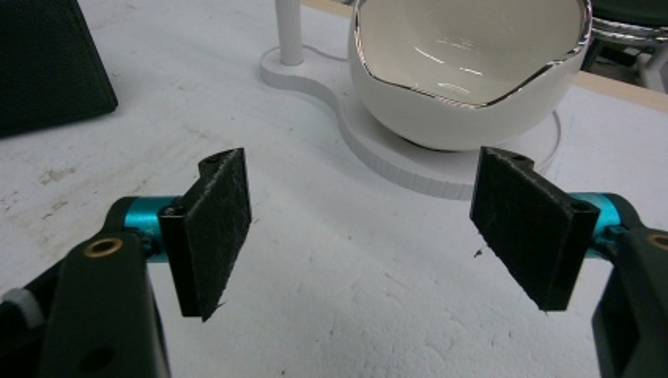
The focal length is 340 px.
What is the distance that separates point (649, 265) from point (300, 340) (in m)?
0.139

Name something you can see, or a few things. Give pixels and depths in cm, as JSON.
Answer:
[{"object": "white bowl", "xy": [465, 71], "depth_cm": 25.5}, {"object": "white post", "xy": [287, 27], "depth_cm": 28.3}, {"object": "black case", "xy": [46, 68], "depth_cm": 24.1}]

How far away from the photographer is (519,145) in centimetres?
23.8

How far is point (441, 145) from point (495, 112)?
0.039m

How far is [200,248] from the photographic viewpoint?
0.254ft

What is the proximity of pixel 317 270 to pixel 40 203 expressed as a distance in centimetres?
18.4

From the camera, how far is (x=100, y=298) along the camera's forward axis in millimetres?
56

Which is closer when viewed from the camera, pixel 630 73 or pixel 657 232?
pixel 657 232

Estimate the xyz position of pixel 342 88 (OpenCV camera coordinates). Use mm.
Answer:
(7, -81, 280)

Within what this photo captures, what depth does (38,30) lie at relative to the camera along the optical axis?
8.83 inches

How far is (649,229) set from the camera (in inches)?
2.84

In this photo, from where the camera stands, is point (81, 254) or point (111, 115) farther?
point (111, 115)

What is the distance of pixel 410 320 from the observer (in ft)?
0.559

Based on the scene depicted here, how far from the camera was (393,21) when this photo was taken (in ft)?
0.795

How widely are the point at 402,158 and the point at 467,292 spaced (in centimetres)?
9.3

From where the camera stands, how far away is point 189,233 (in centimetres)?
7.3

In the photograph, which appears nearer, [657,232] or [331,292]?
[657,232]

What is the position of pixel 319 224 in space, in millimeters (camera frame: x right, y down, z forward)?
(-9, 22, 209)
